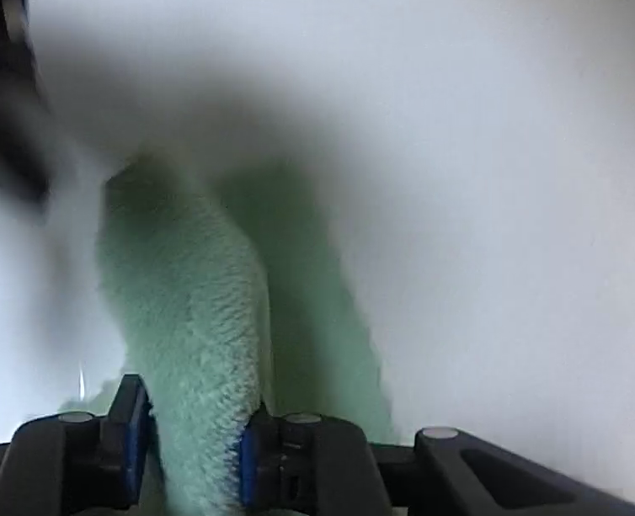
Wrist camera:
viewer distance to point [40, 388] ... 18.5 cm.
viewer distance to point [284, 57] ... 25.6 cm.
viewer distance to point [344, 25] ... 27.1 cm.
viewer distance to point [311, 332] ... 22.2 cm.
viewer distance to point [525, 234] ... 26.3 cm.
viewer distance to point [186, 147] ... 23.1 cm.
